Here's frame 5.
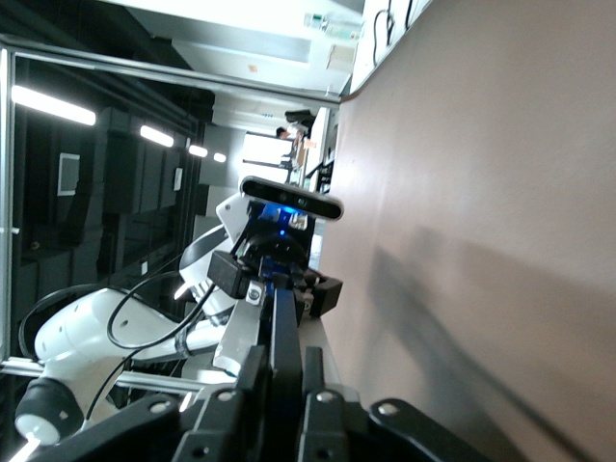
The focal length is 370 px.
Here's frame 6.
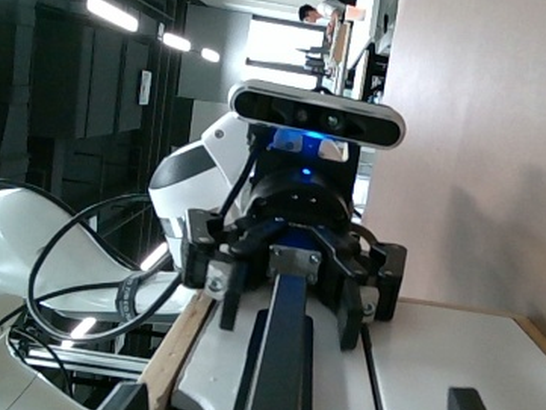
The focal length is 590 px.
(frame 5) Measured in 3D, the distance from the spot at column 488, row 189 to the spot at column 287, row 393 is 25.0cm.
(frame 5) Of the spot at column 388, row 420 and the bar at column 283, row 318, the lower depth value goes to the spot at column 388, row 420.
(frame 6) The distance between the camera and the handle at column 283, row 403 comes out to 16.2cm.
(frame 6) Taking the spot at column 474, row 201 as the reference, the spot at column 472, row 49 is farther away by 8.4cm.
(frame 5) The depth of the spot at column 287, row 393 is 13.8cm.
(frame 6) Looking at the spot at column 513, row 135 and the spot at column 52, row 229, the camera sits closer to the spot at column 513, row 135.
